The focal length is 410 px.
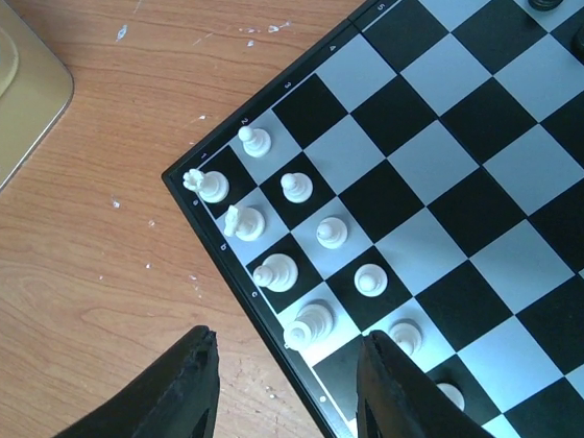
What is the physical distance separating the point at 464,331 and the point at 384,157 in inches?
3.61

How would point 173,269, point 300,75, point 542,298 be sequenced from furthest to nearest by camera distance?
1. point 173,269
2. point 300,75
3. point 542,298

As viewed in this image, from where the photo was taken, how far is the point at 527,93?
0.193 meters

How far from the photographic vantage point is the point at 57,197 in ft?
0.933

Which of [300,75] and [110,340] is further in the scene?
[110,340]

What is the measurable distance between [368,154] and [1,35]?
0.771 ft

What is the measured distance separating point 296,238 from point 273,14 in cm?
14.3

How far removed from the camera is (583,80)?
0.187m

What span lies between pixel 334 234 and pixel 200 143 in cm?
9.8

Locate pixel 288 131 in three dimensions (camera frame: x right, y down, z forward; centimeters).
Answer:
(-0.2, -4.8, 22.5)

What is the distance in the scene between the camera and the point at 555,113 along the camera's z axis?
18.9cm

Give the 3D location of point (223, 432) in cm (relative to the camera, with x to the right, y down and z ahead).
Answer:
(-4.0, 12.3, 23.8)

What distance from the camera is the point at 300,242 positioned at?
217 mm

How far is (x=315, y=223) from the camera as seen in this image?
21.6cm

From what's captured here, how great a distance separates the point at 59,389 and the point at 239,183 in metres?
0.187

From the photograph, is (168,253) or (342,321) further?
(168,253)

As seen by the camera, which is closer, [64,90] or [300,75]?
[300,75]

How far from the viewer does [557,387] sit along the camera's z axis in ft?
0.594

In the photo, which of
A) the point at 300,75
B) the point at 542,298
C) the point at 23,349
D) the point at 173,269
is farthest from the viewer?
the point at 23,349

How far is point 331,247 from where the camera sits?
0.210 metres

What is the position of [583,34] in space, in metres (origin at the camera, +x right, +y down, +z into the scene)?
(0.134, -0.085, 0.185)

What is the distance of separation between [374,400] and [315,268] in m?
0.133

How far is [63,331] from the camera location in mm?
273
